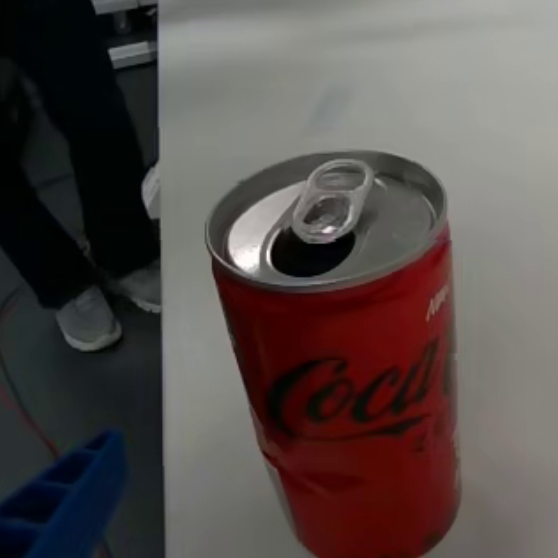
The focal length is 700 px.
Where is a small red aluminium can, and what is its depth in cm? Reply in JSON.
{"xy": [348, 366], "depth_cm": 14.0}
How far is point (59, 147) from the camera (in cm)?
234.2
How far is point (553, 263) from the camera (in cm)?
29.1
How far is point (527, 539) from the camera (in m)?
0.19
